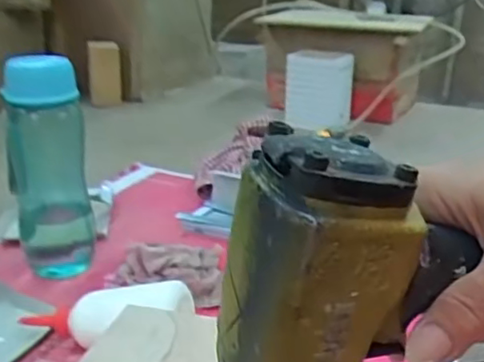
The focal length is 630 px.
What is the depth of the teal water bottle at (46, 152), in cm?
67.6
